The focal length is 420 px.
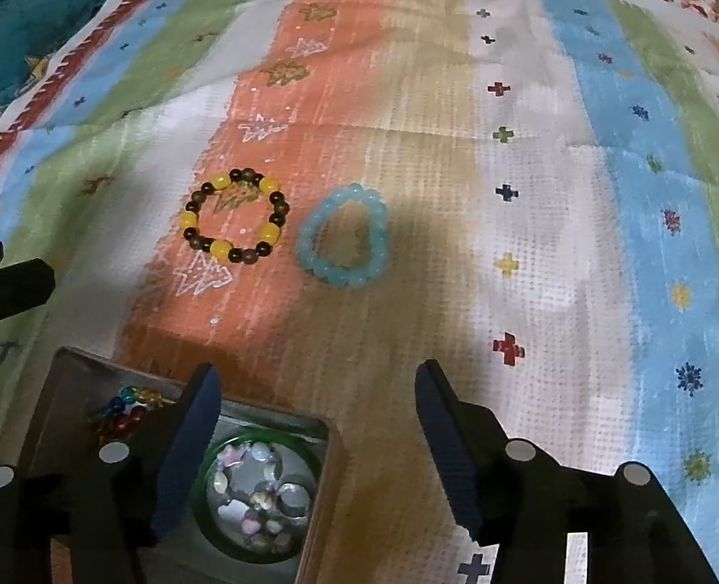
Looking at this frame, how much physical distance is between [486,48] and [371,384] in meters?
0.34

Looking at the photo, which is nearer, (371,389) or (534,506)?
(534,506)

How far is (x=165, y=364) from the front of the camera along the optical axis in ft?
0.74

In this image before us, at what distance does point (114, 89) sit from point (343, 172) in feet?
1.02

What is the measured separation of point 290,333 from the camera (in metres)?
0.23

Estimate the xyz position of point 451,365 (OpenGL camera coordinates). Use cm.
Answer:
(4.9, -3.9, -21.4)

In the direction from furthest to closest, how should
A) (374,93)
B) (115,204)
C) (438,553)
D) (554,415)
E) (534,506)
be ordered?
(374,93), (115,204), (554,415), (438,553), (534,506)

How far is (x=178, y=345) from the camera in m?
0.23

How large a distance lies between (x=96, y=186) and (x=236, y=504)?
28.1cm

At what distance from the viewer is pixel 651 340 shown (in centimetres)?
21.0

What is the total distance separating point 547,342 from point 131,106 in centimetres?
42.0

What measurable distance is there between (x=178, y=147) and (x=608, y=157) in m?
0.35

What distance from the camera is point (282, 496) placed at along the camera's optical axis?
18.8 cm

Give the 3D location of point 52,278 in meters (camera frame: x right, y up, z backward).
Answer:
(-0.119, 0.004, -0.129)

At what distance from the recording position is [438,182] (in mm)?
273

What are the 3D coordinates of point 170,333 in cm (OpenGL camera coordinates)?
(-11.4, -2.6, -23.2)

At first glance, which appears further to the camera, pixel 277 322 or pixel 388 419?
pixel 277 322

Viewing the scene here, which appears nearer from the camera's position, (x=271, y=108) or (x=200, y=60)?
(x=271, y=108)

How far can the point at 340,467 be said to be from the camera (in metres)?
0.18

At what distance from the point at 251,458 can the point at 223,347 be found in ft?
0.22

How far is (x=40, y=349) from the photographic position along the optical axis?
222 mm

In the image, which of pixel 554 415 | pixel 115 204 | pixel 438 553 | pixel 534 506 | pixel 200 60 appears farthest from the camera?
pixel 200 60

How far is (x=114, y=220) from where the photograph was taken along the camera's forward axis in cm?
27.5
